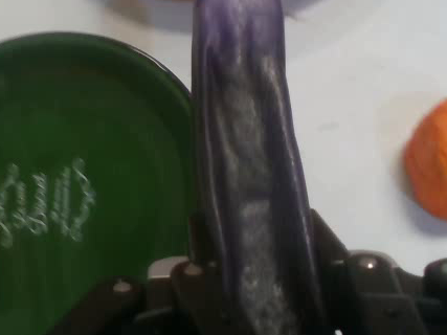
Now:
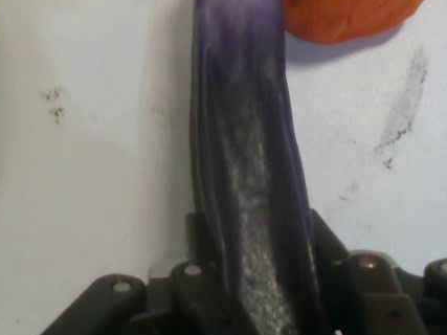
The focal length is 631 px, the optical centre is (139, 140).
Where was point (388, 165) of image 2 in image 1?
out of view
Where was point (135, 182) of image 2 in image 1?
hidden
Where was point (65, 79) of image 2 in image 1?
hidden
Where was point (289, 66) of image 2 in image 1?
[429, 238]
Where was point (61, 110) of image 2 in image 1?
hidden
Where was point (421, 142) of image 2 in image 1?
out of view
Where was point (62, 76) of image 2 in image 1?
hidden
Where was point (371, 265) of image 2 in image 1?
on the gripper
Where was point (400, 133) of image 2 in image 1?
out of view
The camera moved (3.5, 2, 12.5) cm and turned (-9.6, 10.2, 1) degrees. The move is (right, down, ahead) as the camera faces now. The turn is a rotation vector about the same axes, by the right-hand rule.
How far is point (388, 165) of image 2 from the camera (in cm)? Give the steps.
Match in image 1: out of view, so can't triangulate
Depth ≈ 23.5 cm
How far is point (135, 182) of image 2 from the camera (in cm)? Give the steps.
Match in image 1: hidden, so can't triangulate
Depth ≈ 23.5 cm
